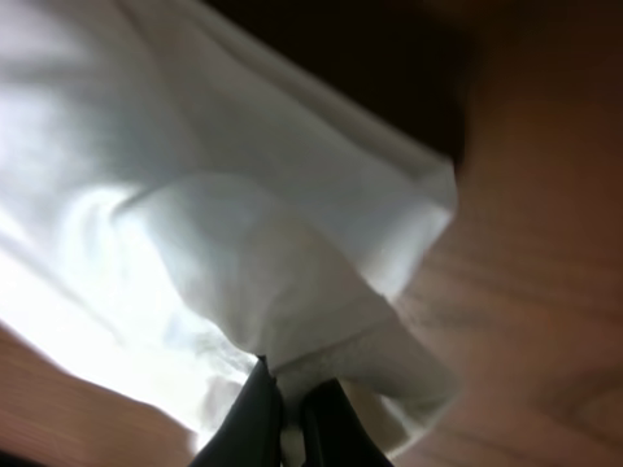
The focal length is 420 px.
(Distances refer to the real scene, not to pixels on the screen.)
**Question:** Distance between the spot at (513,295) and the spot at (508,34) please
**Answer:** 99mm

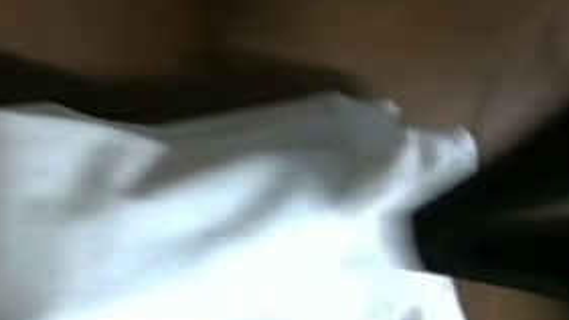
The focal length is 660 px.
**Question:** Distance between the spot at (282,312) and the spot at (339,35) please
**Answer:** 140mm

